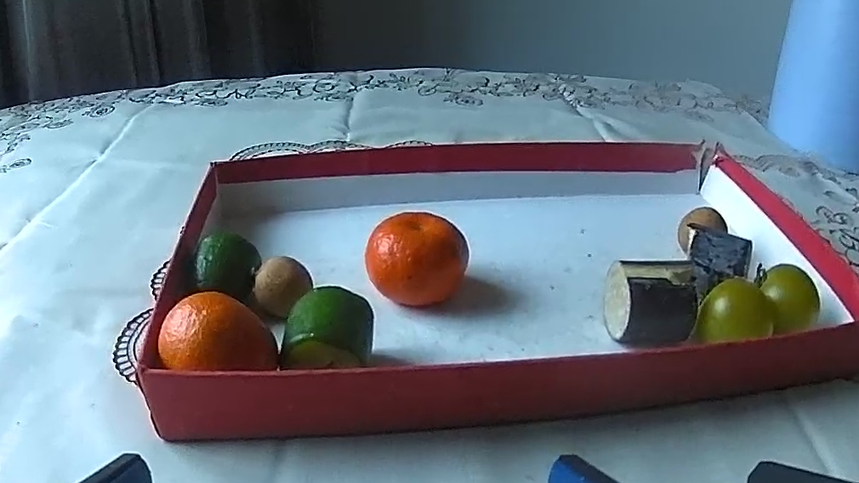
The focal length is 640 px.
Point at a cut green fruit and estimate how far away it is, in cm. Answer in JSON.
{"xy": [327, 330], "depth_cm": 22.1}
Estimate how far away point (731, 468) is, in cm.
19.1
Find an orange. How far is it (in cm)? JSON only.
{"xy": [418, 253], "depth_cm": 26.2}
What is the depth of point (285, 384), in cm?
19.9
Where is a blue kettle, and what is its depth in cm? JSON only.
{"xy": [847, 72], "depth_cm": 40.3}
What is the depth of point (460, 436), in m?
0.21
